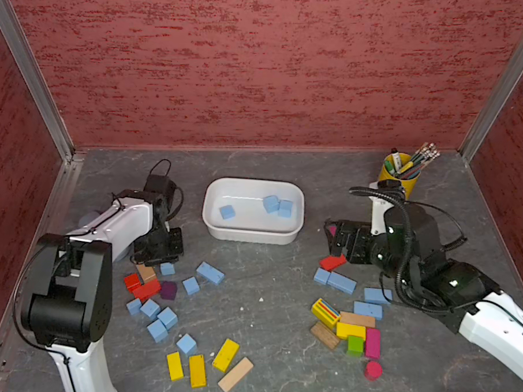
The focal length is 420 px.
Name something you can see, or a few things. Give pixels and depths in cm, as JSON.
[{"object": "magenta cylinder block", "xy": [373, 370], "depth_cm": 82.8}, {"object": "brown wooden block", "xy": [319, 329], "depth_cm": 88.6}, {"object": "long red block", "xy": [131, 282], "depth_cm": 93.4}, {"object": "long tan wooden block", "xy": [229, 380], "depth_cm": 82.1}, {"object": "striped yellow block", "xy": [322, 311], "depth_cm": 89.9}, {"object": "pens in can", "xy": [409, 168], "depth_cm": 101.7}]
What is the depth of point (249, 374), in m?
0.839
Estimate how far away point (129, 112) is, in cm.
115.4
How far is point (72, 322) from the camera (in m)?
0.509
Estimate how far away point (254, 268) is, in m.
0.993
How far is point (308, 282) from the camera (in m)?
0.970
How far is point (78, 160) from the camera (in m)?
1.248
